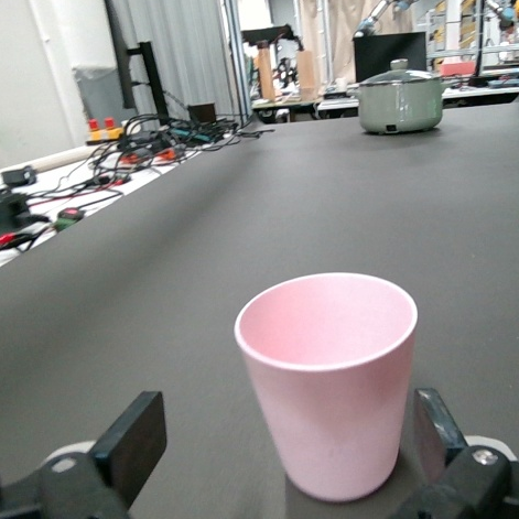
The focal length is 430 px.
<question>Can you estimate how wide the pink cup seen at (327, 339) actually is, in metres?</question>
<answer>About 0.062 metres across.</answer>
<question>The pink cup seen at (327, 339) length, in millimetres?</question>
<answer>Around 100 millimetres long.</answer>
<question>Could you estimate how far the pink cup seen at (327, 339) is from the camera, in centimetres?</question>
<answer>Looks like 21.5 centimetres.</answer>
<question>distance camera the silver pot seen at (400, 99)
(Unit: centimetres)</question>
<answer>115.0 centimetres or so.</answer>
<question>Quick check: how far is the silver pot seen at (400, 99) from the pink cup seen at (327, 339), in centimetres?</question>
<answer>My estimate is 106.8 centimetres.</answer>
